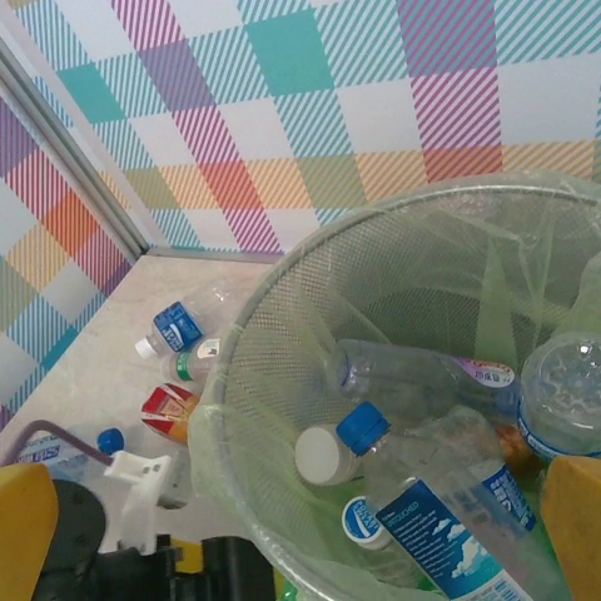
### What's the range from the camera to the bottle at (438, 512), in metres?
~0.271 m

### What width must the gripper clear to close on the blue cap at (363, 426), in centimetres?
~3.0 cm

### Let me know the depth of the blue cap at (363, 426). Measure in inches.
~12.1 in

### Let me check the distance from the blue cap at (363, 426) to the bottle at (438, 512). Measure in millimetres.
~65 mm

